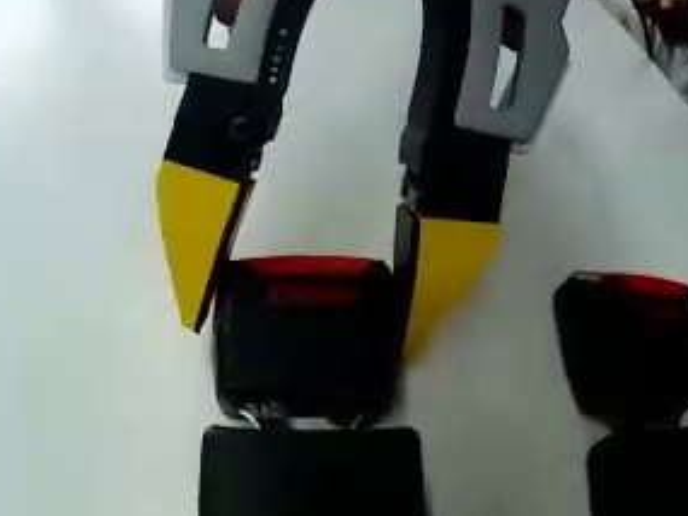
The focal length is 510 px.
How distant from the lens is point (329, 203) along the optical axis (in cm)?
18.6

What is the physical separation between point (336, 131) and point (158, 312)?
0.349 feet

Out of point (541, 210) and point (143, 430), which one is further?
point (541, 210)

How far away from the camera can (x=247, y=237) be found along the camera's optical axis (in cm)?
17.4

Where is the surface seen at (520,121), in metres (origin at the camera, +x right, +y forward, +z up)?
(0.045, 0.124, 0.037)

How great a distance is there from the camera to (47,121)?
0.696 ft

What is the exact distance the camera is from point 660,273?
187 mm

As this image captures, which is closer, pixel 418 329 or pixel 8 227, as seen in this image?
pixel 418 329

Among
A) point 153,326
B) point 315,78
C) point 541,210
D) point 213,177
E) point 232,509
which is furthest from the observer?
point 315,78

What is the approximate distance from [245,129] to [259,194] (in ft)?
0.217

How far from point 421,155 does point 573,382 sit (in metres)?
0.082

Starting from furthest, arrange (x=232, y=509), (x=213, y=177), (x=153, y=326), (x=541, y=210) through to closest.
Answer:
(x=541, y=210)
(x=153, y=326)
(x=213, y=177)
(x=232, y=509)

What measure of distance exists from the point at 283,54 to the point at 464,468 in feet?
0.394

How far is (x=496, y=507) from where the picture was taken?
0.126 metres

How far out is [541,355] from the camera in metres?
0.157

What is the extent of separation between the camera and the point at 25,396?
132mm

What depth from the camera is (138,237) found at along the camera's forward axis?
6.74 inches

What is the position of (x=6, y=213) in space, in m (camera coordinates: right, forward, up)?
(-0.135, 0.176, 0.025)

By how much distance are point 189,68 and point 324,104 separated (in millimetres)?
113

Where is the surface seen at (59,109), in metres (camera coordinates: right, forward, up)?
(-0.135, 0.218, 0.080)

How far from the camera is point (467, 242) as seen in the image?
132mm

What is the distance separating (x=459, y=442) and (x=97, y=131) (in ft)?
0.633
